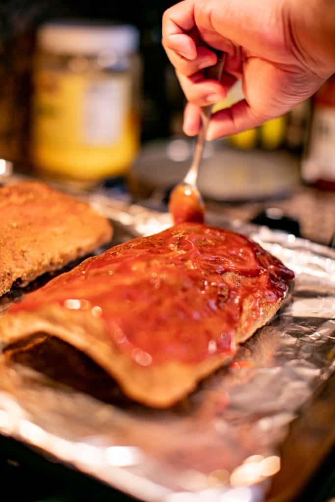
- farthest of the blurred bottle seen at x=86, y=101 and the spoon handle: blurred bottle
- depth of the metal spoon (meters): 0.606
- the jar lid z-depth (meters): 0.786
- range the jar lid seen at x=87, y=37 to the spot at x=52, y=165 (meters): 0.128
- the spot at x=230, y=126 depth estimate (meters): 0.595
